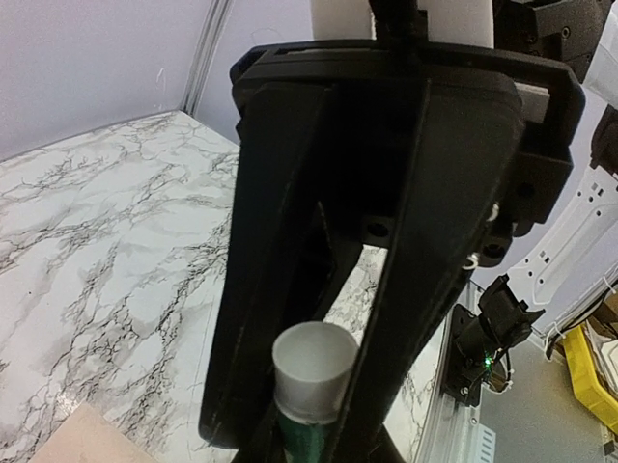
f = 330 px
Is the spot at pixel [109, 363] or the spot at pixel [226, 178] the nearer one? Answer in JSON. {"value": "spot at pixel [109, 363]"}
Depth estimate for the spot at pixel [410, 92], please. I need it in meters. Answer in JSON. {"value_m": 0.065}
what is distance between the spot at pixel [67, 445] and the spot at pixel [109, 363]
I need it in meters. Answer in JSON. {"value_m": 0.091}
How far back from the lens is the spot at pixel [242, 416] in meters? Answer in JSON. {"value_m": 0.062}
